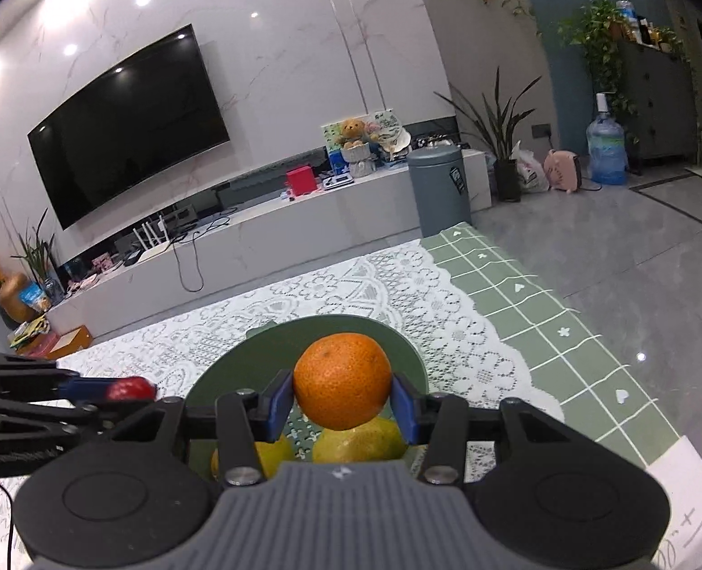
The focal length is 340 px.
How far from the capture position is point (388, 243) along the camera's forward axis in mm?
1620

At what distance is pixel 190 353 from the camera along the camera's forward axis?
0.464 meters

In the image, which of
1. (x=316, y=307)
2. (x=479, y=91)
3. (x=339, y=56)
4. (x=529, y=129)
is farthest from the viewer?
(x=529, y=129)

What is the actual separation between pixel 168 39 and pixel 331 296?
167.3 cm

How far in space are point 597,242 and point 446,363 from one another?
50.71 inches

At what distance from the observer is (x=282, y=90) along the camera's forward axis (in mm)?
1500

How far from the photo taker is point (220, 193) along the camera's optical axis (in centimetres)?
172.1

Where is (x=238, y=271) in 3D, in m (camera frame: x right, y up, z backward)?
(-0.565, 0.071, -1.635)

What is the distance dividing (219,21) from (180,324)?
1.641 metres

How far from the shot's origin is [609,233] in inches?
46.21

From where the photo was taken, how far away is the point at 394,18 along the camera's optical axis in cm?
137.7

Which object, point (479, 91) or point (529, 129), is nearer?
point (479, 91)

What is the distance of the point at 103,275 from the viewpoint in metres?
1.606

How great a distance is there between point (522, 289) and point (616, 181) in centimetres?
199.3

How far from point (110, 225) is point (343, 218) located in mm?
1421

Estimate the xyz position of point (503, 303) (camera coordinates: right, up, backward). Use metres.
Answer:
(0.183, -0.020, -0.375)

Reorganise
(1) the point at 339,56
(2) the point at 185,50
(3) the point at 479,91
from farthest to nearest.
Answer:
(3) the point at 479,91
(1) the point at 339,56
(2) the point at 185,50

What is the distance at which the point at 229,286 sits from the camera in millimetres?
1663

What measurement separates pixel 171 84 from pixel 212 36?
33.8 cm

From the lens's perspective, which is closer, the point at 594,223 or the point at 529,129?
the point at 594,223

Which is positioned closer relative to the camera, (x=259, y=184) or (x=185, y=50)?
(x=185, y=50)

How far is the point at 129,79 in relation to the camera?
3.985ft

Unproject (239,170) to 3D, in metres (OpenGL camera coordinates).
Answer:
(-0.592, 0.615, -1.664)
